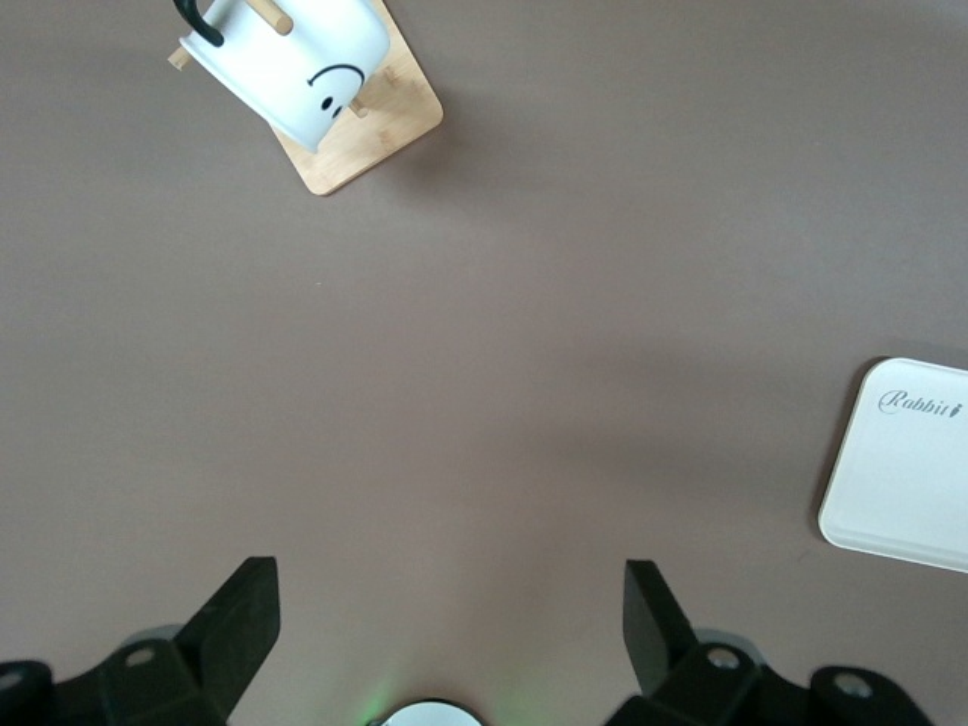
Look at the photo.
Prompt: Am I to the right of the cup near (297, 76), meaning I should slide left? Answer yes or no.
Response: yes

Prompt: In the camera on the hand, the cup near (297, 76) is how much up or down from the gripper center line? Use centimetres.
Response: 21.4 up

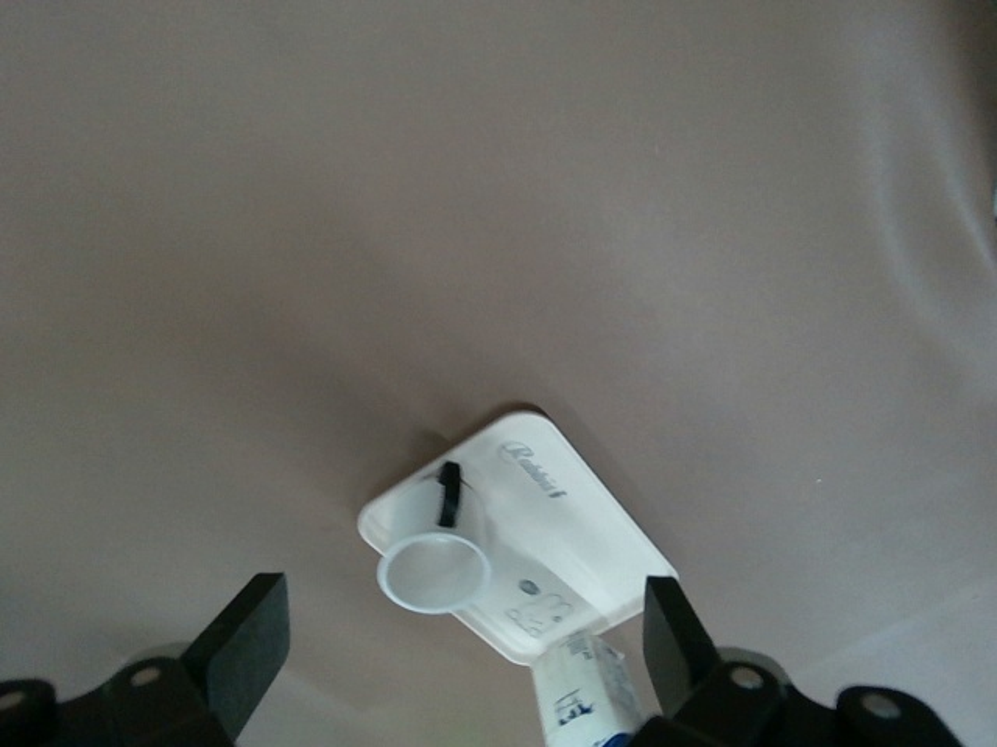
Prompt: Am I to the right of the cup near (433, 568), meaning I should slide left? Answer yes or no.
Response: yes

